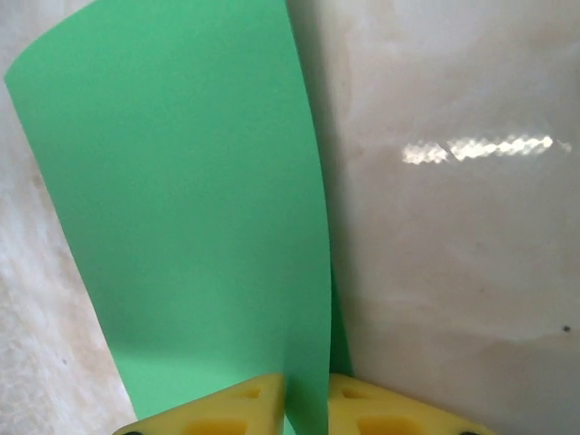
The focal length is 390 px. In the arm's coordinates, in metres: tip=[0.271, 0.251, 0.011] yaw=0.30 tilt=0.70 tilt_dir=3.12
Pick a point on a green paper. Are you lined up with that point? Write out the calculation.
Green paper: pixel (164, 111)
Spot straight below the gripper: (309, 387)
Offset right in the image ≈ -0.043 m
Offset up in the image ≈ 0.066 m
Image right, in the arm's axes = (cos(yaw), sin(yaw)) = (cos(0.30), sin(0.30)) = (0.955, 0.296)
Image up, in the arm's axes = (-sin(yaw), cos(yaw)) = (-0.296, 0.955)
Move = offset right · image right + offset up · image up = -0.043 · (0.955, 0.296) + 0.066 · (-0.296, 0.955) = (-0.061, 0.050) m
New position = tip + move = (0.271, 0.251) + (-0.061, 0.050) = (0.210, 0.301) m
Distance to move = √((-0.061)² + 0.050²) = 0.079 m
Lined up (within 0.02 m)? 0.079 ≥ 0.02, so no
